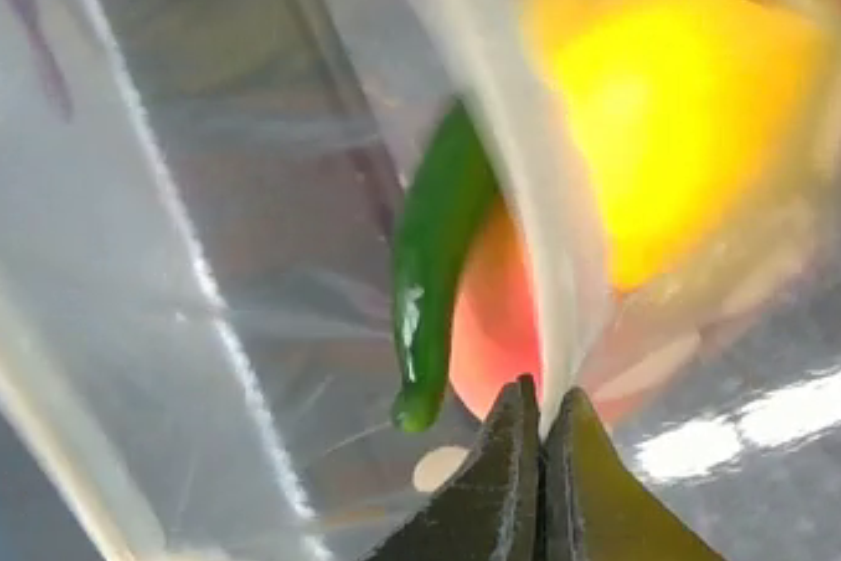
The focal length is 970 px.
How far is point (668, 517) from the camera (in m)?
0.09
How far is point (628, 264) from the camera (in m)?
0.23
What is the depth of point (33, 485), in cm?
62.4
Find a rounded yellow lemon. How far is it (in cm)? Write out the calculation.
Position in the image: (680, 68)
Endpoints: (574, 141), (832, 51)
Size in pixels = √((832 − 574)² + (141 − 51)²) = 273 px
Physical size ≈ 6.2 cm
Distance = focal length × physical size ÷ size in pixels = 970 × 6.2 ÷ 273 = 22.0 cm
